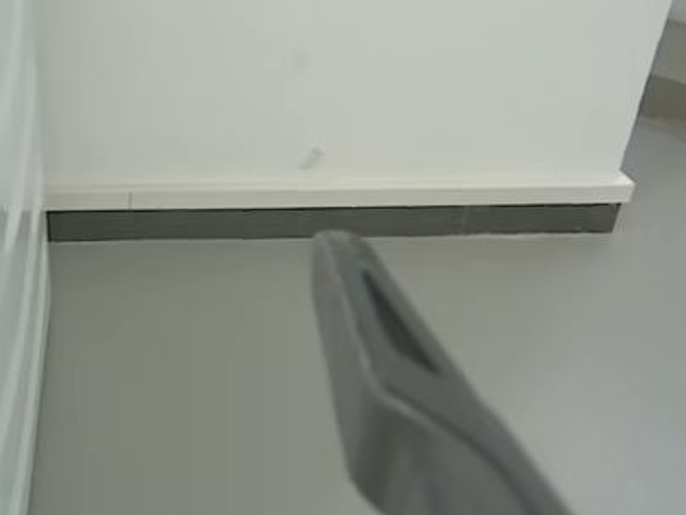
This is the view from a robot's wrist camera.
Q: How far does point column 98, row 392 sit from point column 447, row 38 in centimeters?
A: 52.8 centimeters
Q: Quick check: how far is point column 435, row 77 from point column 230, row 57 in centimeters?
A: 22.9 centimeters
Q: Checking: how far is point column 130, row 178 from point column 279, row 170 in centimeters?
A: 17.5 centimeters
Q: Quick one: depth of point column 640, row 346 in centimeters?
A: 96.8 centimeters
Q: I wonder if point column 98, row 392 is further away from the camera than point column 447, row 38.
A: no
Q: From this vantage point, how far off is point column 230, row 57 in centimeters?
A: 91.4 centimeters
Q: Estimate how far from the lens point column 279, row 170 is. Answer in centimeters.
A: 100.4 centimeters
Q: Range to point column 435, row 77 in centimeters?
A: 98.0 centimeters
